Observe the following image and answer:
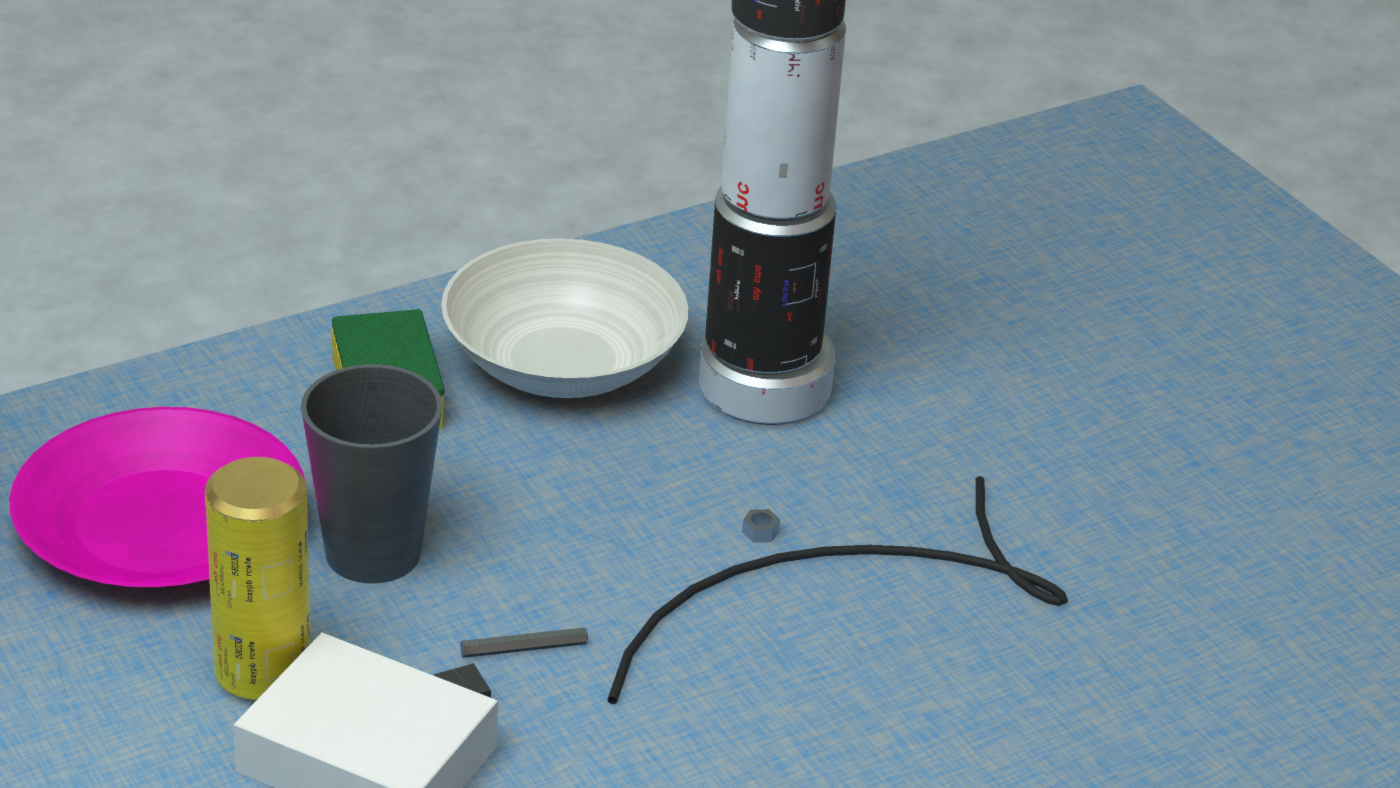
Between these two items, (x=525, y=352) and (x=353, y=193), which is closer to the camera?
(x=525, y=352)

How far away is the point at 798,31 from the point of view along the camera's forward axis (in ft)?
5.525

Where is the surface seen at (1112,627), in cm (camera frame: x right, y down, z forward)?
(23.9, 13.5, 170.1)

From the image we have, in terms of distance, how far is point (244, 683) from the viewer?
159.6 cm

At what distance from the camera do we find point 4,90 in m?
3.500

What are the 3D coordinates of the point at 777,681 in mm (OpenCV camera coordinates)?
(43, 161, 1646)

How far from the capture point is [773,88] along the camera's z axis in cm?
170.7

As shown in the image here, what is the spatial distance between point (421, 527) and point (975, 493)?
0.344 meters

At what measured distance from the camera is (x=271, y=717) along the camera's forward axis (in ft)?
5.073

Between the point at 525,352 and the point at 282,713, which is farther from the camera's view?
the point at 525,352

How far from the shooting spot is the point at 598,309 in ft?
6.280

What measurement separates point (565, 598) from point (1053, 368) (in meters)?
0.399

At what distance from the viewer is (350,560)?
168.4 centimetres

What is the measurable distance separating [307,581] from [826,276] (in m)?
0.403

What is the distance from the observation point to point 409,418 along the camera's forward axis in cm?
169.2

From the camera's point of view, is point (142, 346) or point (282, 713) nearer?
point (282, 713)

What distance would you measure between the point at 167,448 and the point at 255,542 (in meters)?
0.252
